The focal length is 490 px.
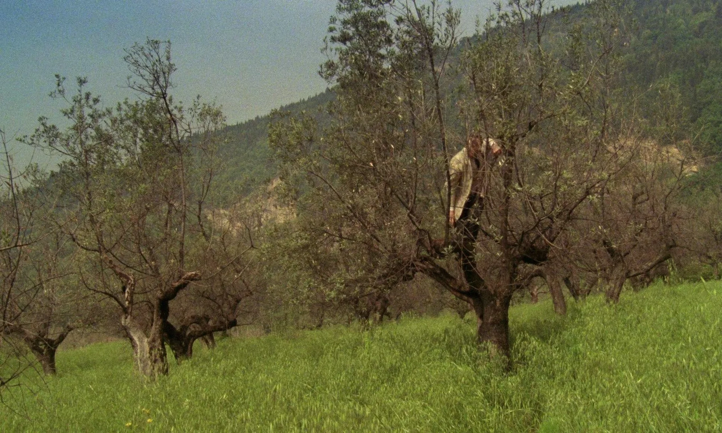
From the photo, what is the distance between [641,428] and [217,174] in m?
15.0

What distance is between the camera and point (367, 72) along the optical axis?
12945 millimetres

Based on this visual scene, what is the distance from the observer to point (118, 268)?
13320 millimetres

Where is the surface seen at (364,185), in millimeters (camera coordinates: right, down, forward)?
(92, -792, 12609)

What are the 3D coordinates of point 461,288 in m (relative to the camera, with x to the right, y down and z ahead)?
(2.20, 1.59, 10.72)

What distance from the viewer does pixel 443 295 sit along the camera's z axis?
31812mm

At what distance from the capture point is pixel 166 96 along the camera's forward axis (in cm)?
1533

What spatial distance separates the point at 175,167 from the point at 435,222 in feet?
30.5

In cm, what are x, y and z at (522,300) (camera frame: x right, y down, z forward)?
(1424, 746, 4312)

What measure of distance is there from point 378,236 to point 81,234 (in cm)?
952

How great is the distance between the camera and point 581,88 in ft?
31.2

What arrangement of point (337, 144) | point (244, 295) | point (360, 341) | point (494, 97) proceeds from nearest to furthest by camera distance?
1. point (494, 97)
2. point (337, 144)
3. point (360, 341)
4. point (244, 295)

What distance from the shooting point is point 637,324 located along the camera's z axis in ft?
38.1

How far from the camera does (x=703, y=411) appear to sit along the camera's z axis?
530 cm

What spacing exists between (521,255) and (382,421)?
512cm

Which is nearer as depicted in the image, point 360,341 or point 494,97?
point 494,97

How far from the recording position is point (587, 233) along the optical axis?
12.9 metres

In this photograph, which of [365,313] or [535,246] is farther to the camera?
[365,313]

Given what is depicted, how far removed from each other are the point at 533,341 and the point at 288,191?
698 centimetres

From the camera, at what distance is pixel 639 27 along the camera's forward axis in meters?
12.8

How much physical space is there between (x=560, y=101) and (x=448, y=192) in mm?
3438

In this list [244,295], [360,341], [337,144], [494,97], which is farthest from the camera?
[244,295]

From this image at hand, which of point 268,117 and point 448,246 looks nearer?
point 448,246
